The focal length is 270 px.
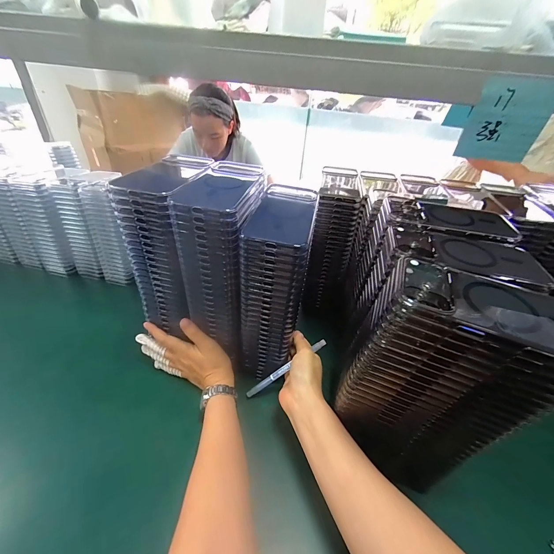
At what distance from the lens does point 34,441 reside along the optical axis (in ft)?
2.04

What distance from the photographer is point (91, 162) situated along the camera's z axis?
4.208 ft

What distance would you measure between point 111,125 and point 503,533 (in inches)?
73.91

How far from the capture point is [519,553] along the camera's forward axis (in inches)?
17.86

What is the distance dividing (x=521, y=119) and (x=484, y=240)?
0.421 ft

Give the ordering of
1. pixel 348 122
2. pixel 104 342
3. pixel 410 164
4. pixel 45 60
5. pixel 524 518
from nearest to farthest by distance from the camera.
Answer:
pixel 524 518, pixel 104 342, pixel 45 60, pixel 410 164, pixel 348 122

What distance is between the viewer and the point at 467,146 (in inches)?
12.15

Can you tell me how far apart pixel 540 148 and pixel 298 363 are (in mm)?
1158

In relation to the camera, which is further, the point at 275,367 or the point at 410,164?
the point at 410,164

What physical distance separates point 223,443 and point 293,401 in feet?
0.32

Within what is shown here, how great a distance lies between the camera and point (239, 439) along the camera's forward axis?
34.7cm

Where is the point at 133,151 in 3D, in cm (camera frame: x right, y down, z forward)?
(-76.2, -66.6, 142.3)

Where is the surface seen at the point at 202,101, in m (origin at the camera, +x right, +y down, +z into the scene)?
(-0.252, -0.592, 0.900)

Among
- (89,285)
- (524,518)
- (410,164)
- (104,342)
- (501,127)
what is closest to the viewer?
(501,127)

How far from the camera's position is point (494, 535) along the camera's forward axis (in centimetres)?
48.1

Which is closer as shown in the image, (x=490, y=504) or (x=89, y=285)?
(x=490, y=504)

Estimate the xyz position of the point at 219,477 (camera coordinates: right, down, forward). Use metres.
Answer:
(-0.061, 0.216, 0.287)

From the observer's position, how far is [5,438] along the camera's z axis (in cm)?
59.3

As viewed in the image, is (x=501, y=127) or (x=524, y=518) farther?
(x=524, y=518)

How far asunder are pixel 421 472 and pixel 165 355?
15.42 inches

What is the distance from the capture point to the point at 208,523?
252mm

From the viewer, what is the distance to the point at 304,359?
14.60 inches

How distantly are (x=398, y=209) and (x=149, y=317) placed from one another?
0.40 meters
